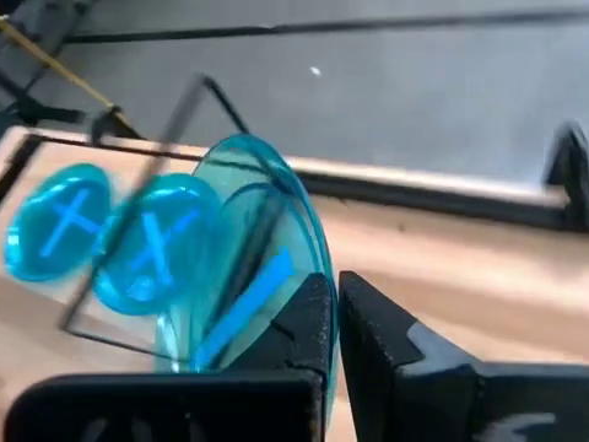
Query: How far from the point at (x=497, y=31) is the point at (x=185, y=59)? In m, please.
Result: I get 1.592 meters.
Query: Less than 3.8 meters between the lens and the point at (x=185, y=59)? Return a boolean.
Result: true
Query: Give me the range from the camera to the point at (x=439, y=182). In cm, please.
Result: The depth is 38.5 centimeters.
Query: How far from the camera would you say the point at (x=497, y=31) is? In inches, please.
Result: Somewhere near 63.0 inches.
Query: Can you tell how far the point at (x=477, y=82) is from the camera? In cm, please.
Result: Looks like 151.3 centimeters.
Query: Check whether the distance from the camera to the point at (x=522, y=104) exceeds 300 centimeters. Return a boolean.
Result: false
